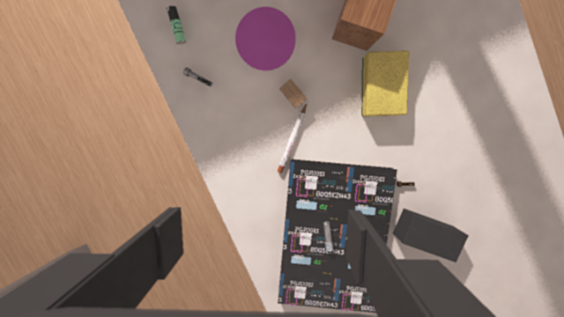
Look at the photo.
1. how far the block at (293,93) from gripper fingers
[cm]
29.2 cm
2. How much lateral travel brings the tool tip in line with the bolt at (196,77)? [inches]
left 4.9 in
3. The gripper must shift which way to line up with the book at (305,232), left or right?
right
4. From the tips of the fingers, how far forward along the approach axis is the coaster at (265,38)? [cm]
30.2 cm
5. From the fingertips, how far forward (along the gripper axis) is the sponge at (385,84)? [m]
0.271 m
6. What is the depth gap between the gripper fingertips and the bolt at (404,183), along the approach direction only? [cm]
28.7 cm
